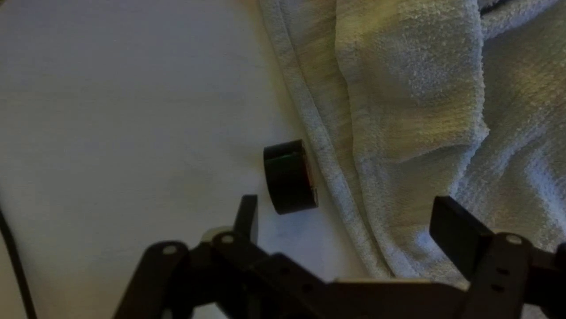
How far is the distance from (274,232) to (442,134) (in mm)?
136

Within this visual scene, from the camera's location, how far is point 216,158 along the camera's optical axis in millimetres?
253

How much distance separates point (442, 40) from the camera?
0.192 metres

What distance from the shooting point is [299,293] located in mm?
82

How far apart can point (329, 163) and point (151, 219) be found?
0.493 feet

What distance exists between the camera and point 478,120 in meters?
0.194

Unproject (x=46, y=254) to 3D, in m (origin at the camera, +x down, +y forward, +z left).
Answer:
(0.080, 0.278, 0.204)

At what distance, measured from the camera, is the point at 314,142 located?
9.42 inches

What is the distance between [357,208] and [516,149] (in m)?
0.109

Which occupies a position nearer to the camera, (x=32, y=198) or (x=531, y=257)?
(x=531, y=257)

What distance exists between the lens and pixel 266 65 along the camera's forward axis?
0.803 feet

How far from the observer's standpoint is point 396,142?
21.8 cm

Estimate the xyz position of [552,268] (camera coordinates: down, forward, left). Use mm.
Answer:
(36, 109, -90)

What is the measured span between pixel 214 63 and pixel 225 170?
0.083 metres

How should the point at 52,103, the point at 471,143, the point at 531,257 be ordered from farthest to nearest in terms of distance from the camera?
the point at 52,103 > the point at 471,143 > the point at 531,257

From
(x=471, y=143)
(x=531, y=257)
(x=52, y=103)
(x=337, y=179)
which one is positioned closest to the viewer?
(x=531, y=257)

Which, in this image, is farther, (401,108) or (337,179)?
(337,179)

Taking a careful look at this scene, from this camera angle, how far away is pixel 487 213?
0.722 feet

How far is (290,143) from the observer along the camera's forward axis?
0.705ft

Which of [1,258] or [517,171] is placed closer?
[517,171]

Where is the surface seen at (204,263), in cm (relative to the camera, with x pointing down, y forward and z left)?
(3.5, 11.0, 2.7)

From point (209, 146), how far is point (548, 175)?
0.234m

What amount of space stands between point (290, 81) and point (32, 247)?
261 millimetres
